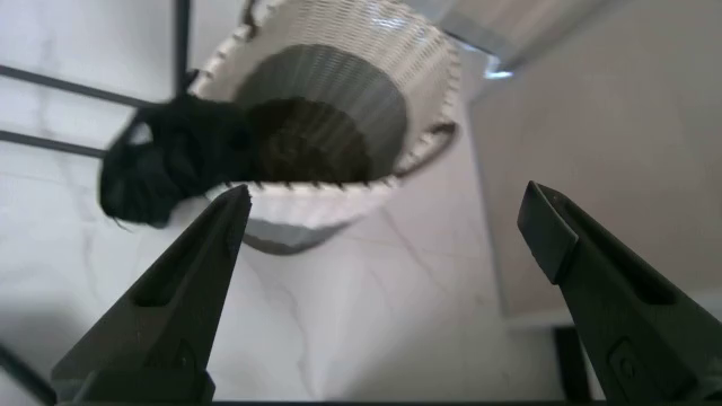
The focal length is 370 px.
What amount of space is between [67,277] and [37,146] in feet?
0.911

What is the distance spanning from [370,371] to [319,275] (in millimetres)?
256

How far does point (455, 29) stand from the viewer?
4.667ft

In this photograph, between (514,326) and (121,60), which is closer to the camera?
(121,60)

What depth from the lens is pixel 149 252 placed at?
748 mm

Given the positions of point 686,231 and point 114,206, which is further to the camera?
point 686,231

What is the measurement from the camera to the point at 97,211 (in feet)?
2.403

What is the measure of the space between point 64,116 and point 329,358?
2.548ft

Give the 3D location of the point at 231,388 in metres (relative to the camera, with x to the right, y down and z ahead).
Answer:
(-0.255, 0.373, 0.729)

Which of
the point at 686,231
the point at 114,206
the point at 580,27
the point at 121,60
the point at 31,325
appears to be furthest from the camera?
the point at 580,27

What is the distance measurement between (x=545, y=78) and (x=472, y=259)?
593mm

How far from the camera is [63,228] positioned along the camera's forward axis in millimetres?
698

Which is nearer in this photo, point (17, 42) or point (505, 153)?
point (17, 42)

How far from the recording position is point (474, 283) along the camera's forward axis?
1.081 m

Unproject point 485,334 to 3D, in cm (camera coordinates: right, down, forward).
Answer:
(36.2, 37.5, 103.8)

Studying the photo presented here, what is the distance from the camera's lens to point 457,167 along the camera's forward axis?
4.008 ft

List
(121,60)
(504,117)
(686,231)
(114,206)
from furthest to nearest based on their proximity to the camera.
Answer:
(504,117), (121,60), (686,231), (114,206)

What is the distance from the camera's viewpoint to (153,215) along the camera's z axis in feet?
1.430

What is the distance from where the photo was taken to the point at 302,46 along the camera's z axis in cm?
68.8

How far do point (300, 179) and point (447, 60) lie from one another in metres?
0.457

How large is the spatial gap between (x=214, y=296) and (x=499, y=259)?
3.607 ft

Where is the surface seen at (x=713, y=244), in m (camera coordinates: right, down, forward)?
(0.698, 0.081, 0.709)

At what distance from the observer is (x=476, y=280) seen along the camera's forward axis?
1089 mm
